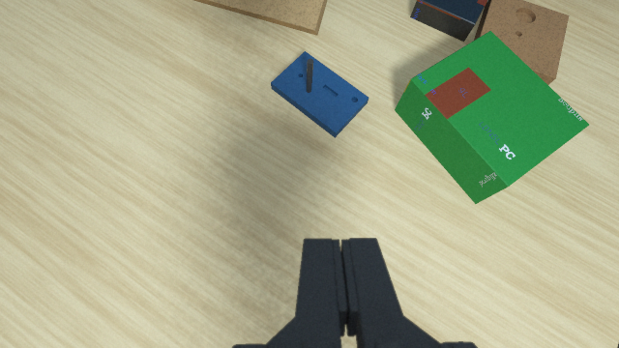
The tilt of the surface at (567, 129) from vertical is 90°.
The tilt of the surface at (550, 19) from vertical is 90°.
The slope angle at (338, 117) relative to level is 0°.
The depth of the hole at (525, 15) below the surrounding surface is 5 mm.
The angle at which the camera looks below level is 70°.
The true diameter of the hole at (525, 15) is 19 mm.
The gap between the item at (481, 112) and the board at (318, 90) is 25 mm.
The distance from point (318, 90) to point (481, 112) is 133 mm.
